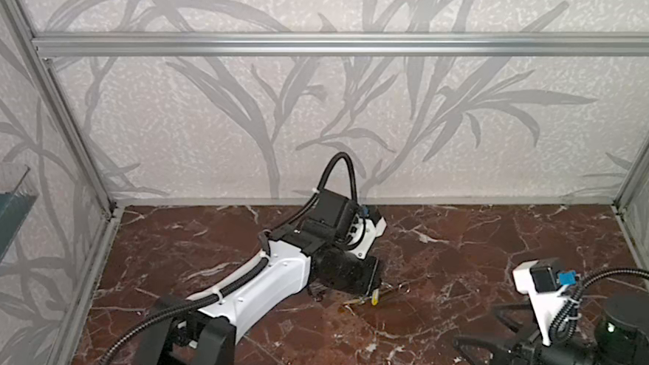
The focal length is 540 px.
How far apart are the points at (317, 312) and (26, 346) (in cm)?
53.5
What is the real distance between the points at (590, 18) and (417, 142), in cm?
38.9
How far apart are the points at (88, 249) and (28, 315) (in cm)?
26.3
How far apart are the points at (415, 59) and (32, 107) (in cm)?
72.3
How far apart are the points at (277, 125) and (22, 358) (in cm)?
64.8
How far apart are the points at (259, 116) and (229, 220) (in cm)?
24.8
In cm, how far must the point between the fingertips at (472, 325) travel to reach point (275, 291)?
25.9
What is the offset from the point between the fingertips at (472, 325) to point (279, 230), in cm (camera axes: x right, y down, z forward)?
-25.4, -12.4, 3.4
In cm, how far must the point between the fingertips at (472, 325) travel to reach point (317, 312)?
41.4
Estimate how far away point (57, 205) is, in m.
1.09
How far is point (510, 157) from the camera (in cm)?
120.4
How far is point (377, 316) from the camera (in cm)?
104.4
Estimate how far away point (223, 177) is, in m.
1.24
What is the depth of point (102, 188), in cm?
122.3
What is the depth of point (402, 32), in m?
0.98
